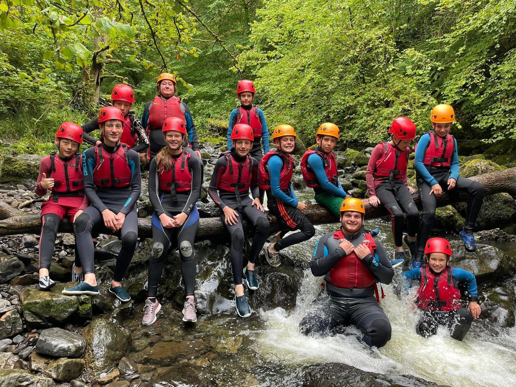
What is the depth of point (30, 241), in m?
5.910
